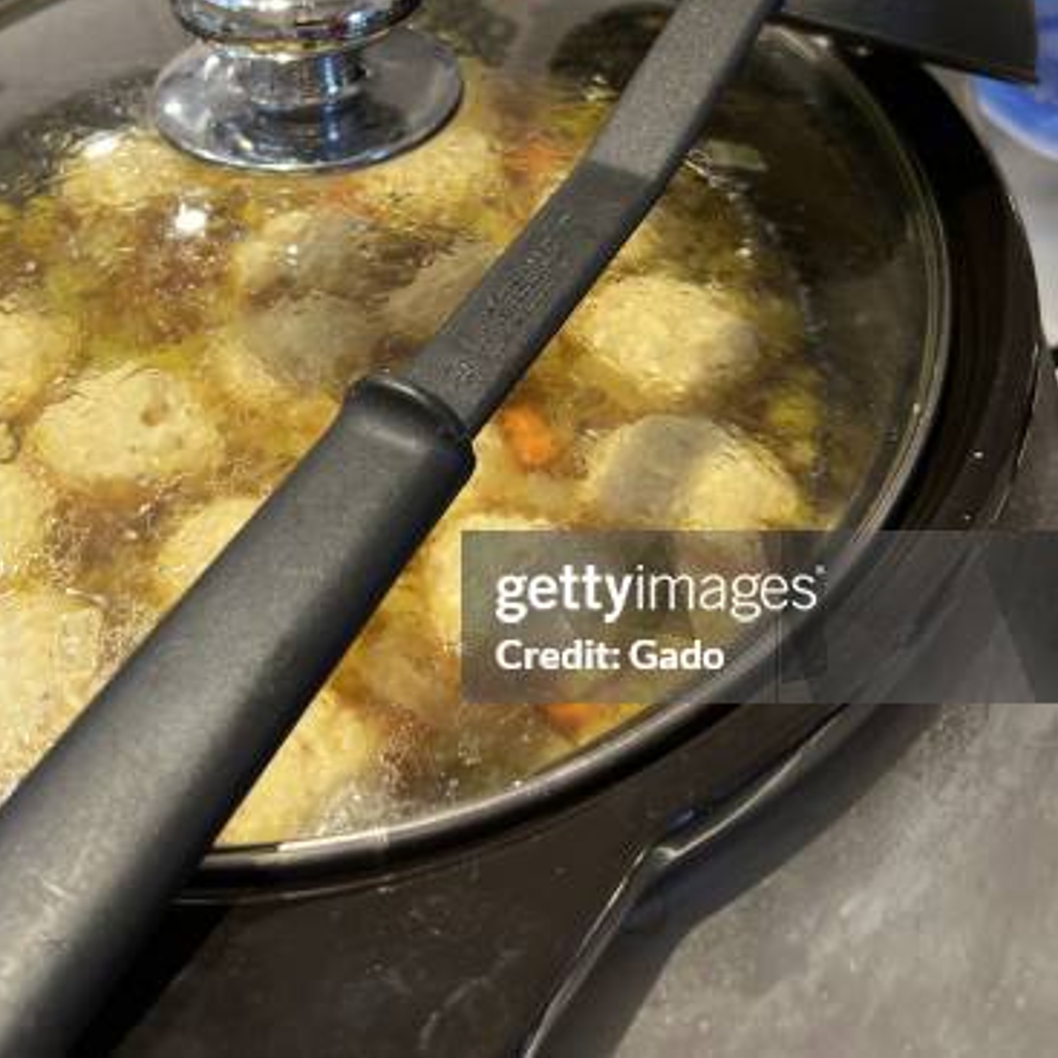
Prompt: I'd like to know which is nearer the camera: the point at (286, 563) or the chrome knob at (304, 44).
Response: The point at (286, 563).

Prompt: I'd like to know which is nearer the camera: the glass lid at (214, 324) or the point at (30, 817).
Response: The point at (30, 817).

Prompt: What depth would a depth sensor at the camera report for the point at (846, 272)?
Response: Around 38.3 centimetres.

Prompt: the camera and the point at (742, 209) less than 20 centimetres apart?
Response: Nope.

